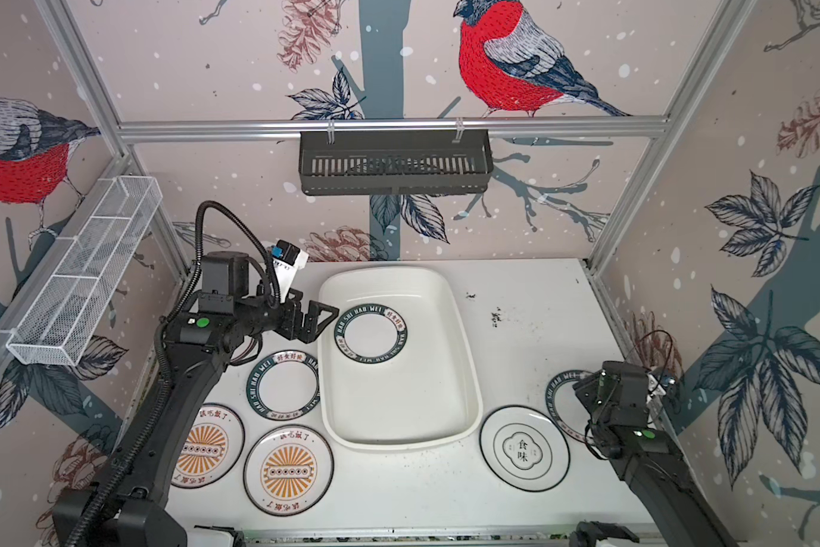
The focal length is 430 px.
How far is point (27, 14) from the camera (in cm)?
72.8
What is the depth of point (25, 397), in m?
0.722
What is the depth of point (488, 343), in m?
1.076
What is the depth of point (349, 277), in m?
1.084
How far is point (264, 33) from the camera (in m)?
0.835
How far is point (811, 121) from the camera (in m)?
0.633
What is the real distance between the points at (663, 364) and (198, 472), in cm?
104.3
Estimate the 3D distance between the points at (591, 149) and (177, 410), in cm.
102.2
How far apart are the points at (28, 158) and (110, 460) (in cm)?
60.7
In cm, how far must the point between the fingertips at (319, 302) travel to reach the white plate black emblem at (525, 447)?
51.7
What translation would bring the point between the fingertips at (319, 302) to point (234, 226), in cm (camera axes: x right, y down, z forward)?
-11.6, -11.7, -11.8
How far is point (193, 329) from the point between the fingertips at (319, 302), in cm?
26.6
